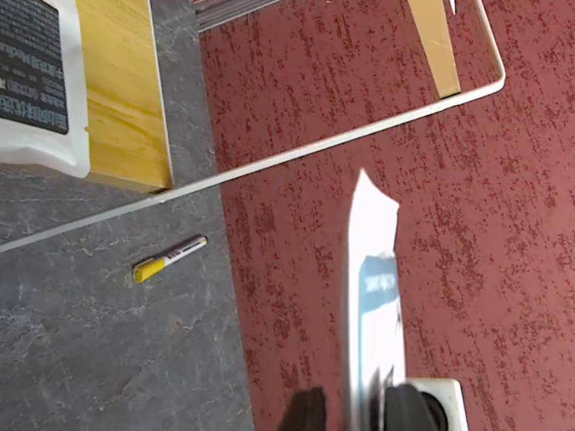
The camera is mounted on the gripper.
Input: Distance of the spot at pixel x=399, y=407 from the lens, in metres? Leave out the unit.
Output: 0.090
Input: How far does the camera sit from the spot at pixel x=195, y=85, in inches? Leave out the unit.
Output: 29.2
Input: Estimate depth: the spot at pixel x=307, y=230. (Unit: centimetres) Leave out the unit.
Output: 76.9
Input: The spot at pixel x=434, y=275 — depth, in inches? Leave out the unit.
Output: 27.5
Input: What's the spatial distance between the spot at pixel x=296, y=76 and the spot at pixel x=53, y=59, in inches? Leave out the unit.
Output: 23.5
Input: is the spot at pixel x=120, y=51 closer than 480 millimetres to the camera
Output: Yes.
